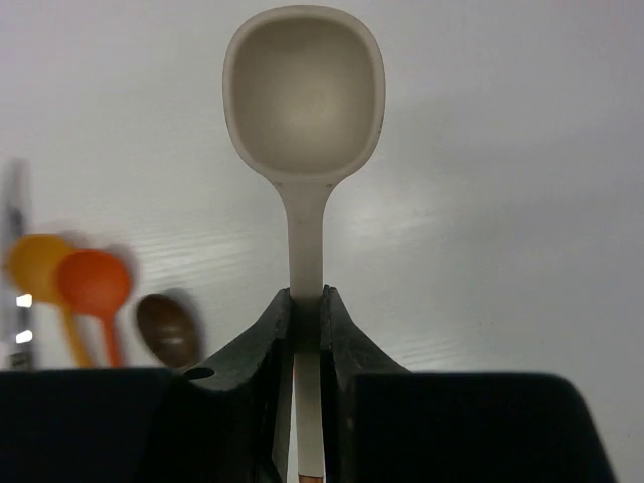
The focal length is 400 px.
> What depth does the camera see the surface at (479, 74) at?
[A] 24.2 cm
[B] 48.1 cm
A
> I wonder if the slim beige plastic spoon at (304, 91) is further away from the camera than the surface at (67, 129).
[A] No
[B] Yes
A
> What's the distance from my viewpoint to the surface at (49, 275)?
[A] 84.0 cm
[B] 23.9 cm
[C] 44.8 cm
B
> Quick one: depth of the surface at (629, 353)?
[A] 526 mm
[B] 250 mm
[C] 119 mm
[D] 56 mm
B
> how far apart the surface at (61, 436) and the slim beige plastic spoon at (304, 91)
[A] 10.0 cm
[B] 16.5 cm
A
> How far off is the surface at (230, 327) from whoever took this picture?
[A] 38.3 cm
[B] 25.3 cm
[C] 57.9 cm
B
